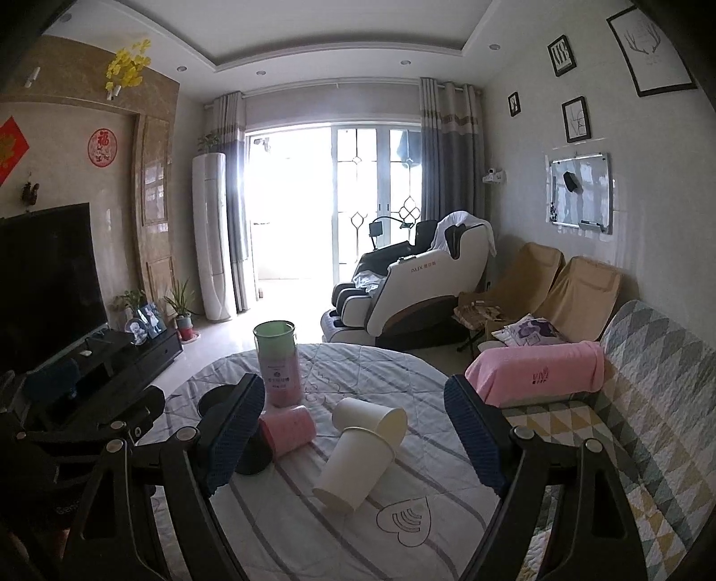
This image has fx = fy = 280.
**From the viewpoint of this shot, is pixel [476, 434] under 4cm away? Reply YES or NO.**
NO

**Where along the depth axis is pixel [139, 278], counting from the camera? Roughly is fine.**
175cm

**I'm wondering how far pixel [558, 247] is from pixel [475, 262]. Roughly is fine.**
69cm

